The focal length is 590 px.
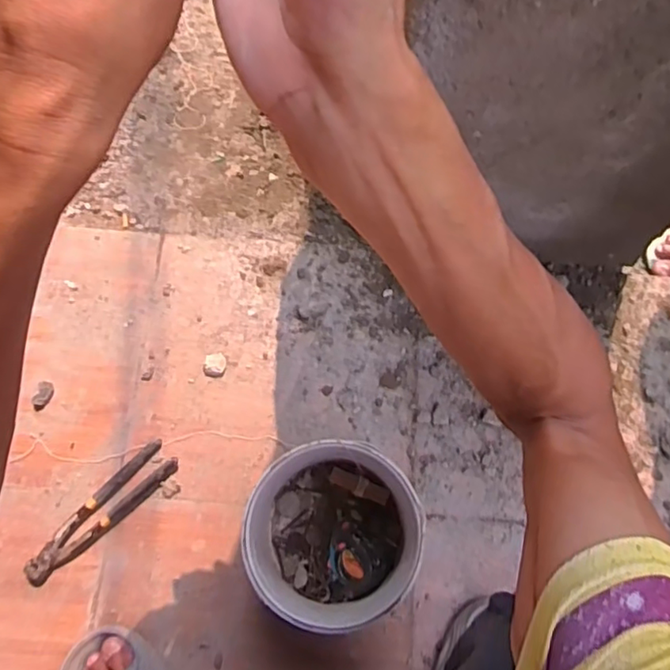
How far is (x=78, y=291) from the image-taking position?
0.89m

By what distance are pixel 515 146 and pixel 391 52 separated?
1.619 feet

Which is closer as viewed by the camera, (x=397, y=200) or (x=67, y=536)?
(x=397, y=200)

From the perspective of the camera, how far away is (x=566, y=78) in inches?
21.81

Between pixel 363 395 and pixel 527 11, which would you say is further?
pixel 363 395

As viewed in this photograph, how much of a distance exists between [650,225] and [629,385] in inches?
8.98

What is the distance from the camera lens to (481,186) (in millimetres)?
265

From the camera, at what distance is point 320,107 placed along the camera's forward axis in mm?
217

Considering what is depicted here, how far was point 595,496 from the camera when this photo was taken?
30.6cm

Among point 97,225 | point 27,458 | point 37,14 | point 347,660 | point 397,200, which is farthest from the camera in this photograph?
point 97,225

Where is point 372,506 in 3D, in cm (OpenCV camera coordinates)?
(4.9, 22.3, 76.1)

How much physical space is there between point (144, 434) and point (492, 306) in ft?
2.09

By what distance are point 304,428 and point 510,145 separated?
1.481 ft

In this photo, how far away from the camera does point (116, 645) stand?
2.272ft

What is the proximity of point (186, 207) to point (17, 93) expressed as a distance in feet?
2.49

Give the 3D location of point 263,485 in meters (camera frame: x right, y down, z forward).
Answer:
(-0.074, 0.156, 0.608)

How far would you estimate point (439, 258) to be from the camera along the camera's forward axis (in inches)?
10.83

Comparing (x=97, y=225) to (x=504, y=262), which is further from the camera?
(x=97, y=225)

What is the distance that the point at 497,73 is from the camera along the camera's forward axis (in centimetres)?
55.1

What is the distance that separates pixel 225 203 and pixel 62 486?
47.7 centimetres

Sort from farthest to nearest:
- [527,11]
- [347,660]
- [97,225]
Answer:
[97,225] > [347,660] > [527,11]

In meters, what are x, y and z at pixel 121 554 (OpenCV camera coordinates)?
(-0.277, 0.285, 0.759)

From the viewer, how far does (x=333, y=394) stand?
837 millimetres
